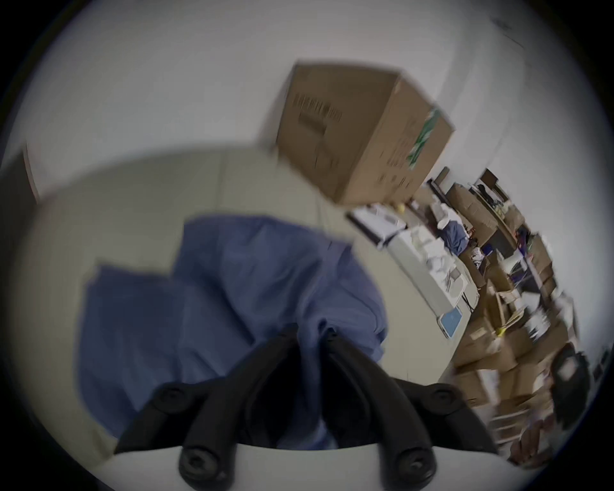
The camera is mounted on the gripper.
- How far does the spot at (335, 119) lie from the point of view of this shot? A rough figure will do. Reply in plain English.
- About 50 cm.
- Range to the spot at (396, 170)? A rough figure will do. Reply in plain English.
- The camera is 58 cm from the spot at (396, 170).
- Of the two, the spot at (410, 198) and the spot at (397, 268), which is closest to the camera? Reply in plain English.
- Looks like the spot at (397, 268).
- What's the distance to the spot at (410, 242) from the camera position? A rough figure will do. Reply in plain English.
- Its depth is about 49 cm.
- For the log: distance between the spot at (263, 159) and the spot at (410, 198)? A rough figure will do. Reply in plain English.
- My estimate is 74 cm.
- How far off is the spot at (263, 159) from whoever took this picture? A rough figure will do. Reply in plain English.
- It's 68 cm away.
- So how far away from us is the spot at (235, 140) in this picture? A rough figure will do. Reply in plain English.
- The depth is 77 cm.
